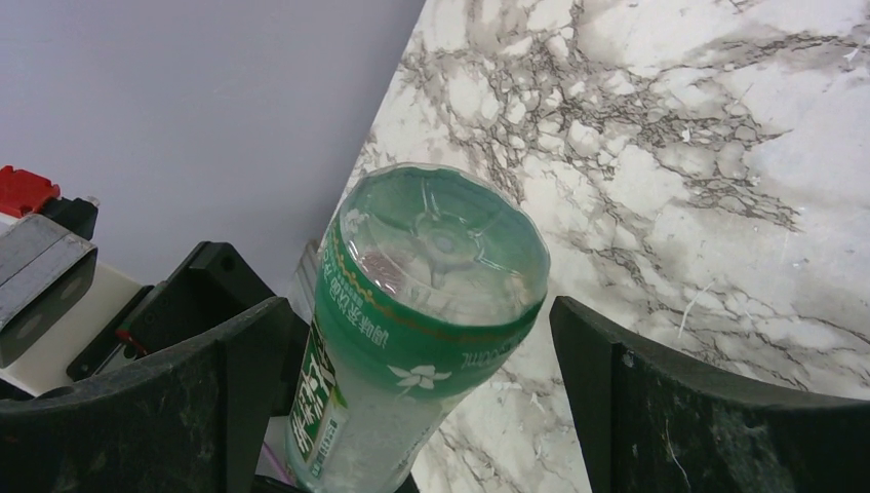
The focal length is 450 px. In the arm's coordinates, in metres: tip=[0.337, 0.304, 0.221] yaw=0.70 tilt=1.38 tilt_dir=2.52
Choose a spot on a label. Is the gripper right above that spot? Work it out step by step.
Label: pixel (318, 415)
Where the gripper would land: (691, 354)
Offset right in the picture ≈ -0.040 m
Offset up in the picture ≈ -0.034 m
Picture right, in the arm's axes = (cos(yaw), sin(yaw)) = (cos(0.70), sin(0.70)) = (0.765, 0.644)
Picture up, in the arm's axes = (-sin(yaw), cos(yaw)) = (-0.644, 0.765)
Move = offset right · picture right + offset up · picture up = -0.040 · (0.765, 0.644) + (-0.034) · (-0.644, 0.765) = (-0.009, -0.052) m
New position = tip + move = (0.337, 0.304) + (-0.009, -0.052) = (0.328, 0.252) m
Distance to move = √((-0.009)² + (-0.052)²) = 0.053 m
Lined up (within 0.02 m)? 0.053 ≥ 0.02, so no
